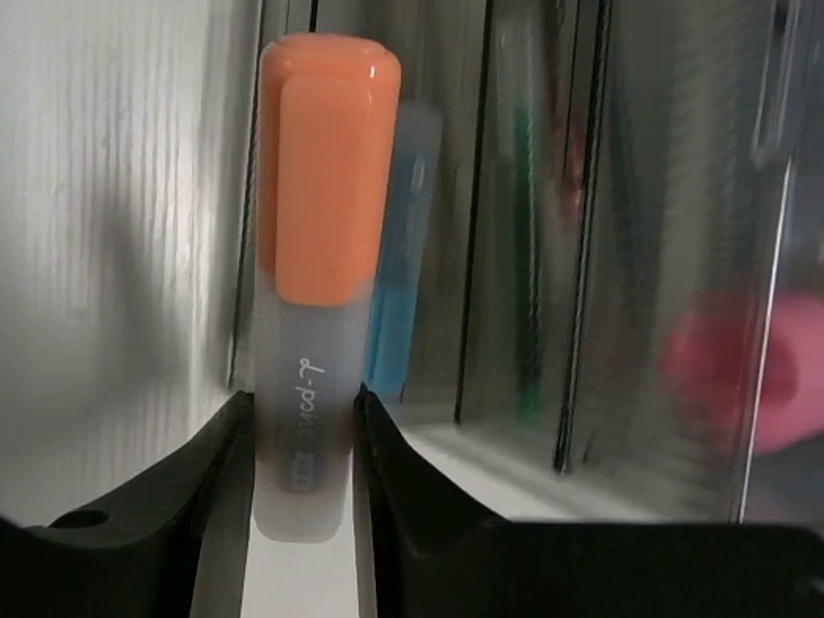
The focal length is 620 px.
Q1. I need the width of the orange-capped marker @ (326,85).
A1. About 0.9 inches across.

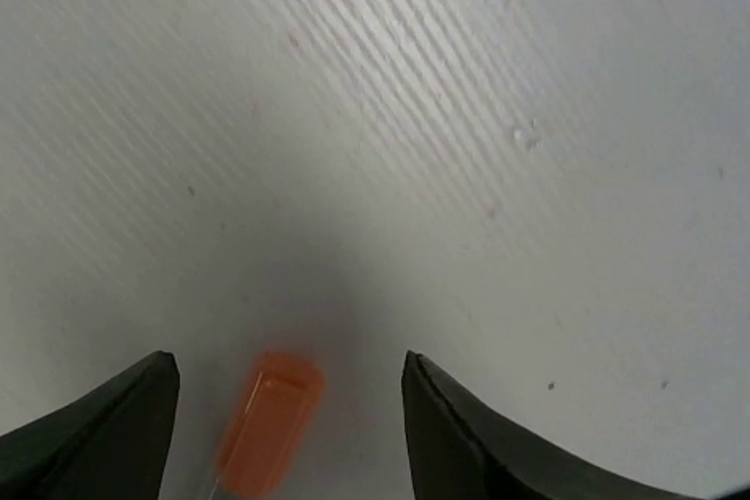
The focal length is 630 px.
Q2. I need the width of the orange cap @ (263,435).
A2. About 0.8 inches across.

